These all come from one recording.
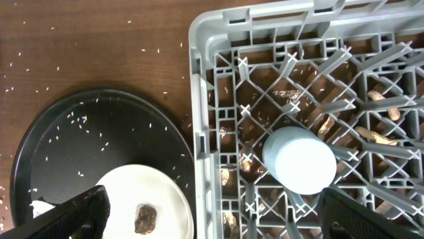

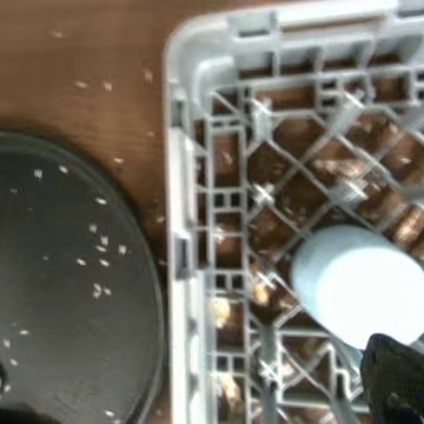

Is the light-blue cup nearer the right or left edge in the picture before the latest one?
right
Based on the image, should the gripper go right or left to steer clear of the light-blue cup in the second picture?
left
